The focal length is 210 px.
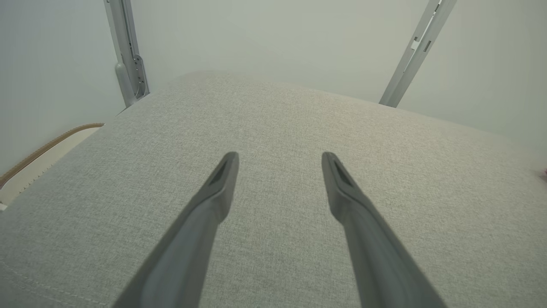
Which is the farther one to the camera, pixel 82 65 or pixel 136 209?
pixel 82 65

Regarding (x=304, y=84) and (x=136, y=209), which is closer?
(x=136, y=209)

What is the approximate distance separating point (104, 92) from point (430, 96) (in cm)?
113.5

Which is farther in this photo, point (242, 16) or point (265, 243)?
point (242, 16)

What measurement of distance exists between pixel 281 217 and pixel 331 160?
0.453ft

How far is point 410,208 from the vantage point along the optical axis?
0.246 m

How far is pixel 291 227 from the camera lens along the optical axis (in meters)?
0.211

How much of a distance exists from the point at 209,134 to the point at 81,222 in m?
0.166

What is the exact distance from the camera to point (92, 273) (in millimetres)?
163

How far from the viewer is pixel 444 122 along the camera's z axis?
47.4 cm

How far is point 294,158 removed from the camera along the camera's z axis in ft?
0.917

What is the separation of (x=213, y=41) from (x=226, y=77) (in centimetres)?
37.2

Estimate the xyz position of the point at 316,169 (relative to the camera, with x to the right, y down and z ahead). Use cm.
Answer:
(5.6, 2.9, 27.0)

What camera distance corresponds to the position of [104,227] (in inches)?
7.29

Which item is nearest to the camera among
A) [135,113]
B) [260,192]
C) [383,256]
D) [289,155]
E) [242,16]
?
[383,256]

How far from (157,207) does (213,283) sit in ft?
0.298

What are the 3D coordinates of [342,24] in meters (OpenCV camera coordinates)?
(0.226, -0.398, 0.667)

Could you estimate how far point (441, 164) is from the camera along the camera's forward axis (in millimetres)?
320

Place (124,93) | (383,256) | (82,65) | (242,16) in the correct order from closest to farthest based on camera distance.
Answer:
(383,256)
(82,65)
(242,16)
(124,93)

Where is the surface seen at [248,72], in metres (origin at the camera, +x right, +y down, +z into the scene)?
(-0.097, -0.288, 0.801)

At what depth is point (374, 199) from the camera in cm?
24.9

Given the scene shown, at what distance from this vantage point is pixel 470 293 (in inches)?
7.47

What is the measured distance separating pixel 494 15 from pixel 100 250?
1041 millimetres
